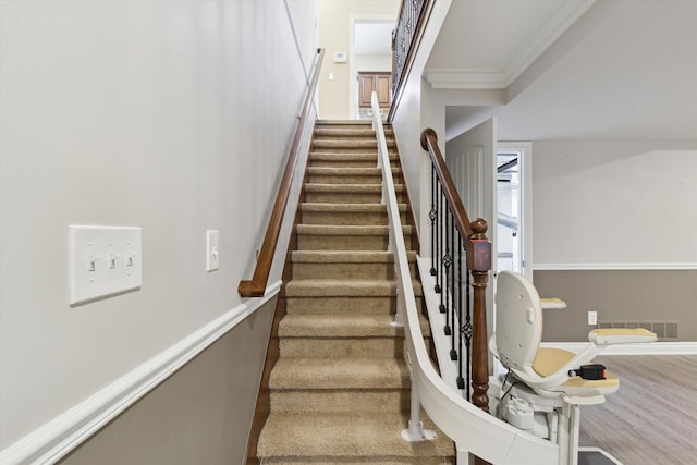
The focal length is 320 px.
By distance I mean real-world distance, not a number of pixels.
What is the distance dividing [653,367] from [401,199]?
296 cm

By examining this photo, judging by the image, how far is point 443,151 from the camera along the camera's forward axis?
7.52ft

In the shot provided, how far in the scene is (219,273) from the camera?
42.8 inches

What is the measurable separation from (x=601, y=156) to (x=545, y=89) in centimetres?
202

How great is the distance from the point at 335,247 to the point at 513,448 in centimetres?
177

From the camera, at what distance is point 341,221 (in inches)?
111

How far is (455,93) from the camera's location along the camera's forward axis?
2.27 metres

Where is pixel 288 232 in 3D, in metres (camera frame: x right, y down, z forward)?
(-0.44, 0.00, 2.33)

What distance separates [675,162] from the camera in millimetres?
3555

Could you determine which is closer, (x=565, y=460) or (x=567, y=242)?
(x=565, y=460)

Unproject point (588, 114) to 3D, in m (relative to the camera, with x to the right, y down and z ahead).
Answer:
(2.02, -0.99, 2.73)

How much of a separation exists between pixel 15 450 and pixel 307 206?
7.98 ft

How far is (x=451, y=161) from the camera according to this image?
2.96 meters

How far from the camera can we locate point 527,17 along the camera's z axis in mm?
1664

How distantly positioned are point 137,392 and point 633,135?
4509 millimetres

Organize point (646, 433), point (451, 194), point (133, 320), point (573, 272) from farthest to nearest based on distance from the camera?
point (573, 272) > point (646, 433) > point (451, 194) > point (133, 320)

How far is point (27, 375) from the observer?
444mm

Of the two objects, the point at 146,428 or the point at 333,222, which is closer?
the point at 146,428

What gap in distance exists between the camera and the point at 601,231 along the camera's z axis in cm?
356

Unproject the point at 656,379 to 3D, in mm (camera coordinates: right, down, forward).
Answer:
(2722, 1301, 2861)

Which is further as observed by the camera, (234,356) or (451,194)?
(451,194)

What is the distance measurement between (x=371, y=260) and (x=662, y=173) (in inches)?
142

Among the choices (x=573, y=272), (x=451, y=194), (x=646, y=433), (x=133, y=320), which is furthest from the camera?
(x=573, y=272)
